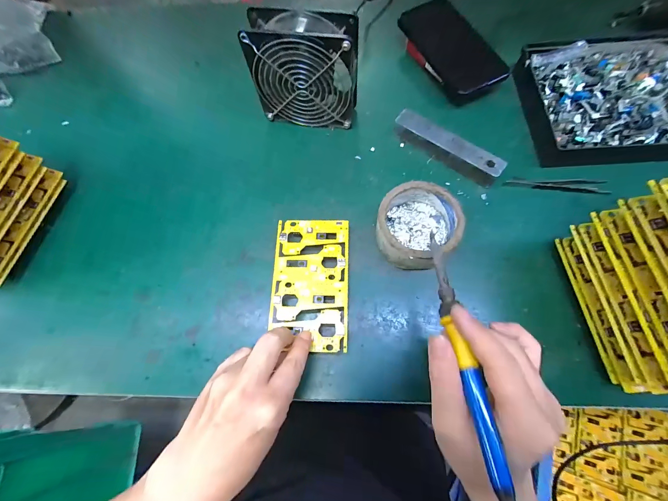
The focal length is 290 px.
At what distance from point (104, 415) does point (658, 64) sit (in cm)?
149.0

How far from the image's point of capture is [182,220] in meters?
0.358

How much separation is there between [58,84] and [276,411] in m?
0.561

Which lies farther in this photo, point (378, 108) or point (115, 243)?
point (378, 108)

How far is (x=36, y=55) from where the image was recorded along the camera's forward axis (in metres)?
0.450

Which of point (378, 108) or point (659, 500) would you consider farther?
point (659, 500)

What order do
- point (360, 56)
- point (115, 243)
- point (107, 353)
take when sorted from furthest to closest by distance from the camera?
point (360, 56) → point (115, 243) → point (107, 353)

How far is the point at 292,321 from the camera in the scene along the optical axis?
0.291 meters

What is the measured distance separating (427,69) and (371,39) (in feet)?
0.355

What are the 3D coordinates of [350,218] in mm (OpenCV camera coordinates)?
(20, -38, 344)

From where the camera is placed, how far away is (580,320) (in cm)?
28.8

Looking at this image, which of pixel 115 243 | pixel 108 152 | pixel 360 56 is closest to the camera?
pixel 115 243

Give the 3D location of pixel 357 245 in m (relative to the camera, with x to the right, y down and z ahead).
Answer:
(0.026, -0.006, 0.332)

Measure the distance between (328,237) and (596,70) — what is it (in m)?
0.391

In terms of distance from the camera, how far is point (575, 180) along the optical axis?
0.350 m

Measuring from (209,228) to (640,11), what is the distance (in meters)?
0.654

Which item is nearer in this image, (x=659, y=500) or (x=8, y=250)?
(x=8, y=250)

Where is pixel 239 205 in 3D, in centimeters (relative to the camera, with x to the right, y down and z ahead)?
(-11.8, -5.7, 36.5)

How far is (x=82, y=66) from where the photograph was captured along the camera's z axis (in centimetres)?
44.1

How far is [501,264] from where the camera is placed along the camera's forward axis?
0.320 m

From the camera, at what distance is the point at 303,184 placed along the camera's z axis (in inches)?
14.59

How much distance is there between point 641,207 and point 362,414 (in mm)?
312

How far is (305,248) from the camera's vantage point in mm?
318
